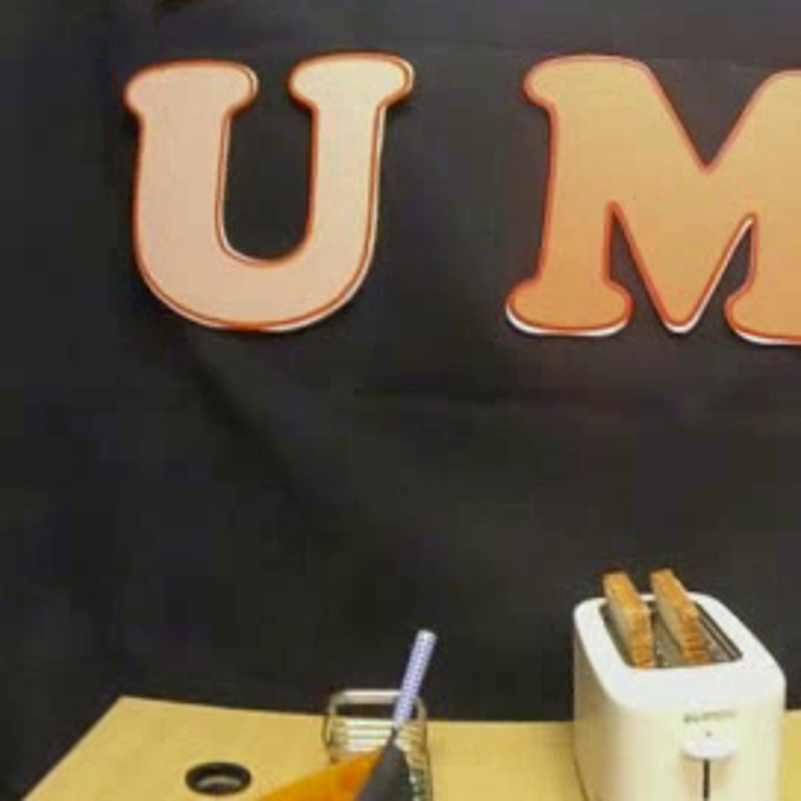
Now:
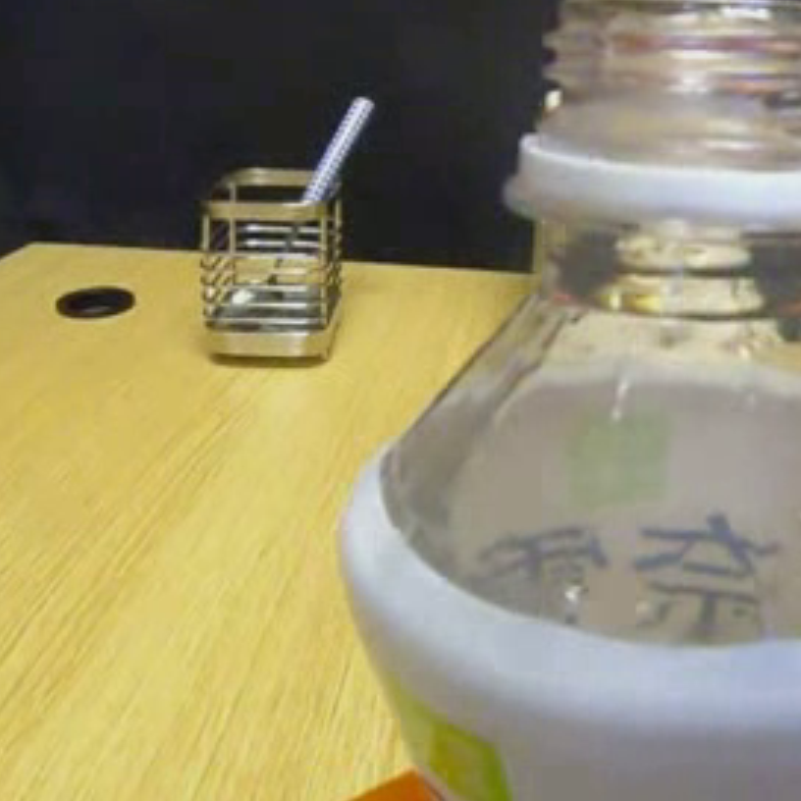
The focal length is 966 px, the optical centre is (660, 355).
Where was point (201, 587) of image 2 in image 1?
out of view
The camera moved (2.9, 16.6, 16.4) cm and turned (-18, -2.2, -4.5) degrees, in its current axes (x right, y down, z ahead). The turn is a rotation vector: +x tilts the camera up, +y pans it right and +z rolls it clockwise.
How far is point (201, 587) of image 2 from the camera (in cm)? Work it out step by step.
In image 1: out of view, so can't triangulate
Estimated depth ≈ 28.0 cm
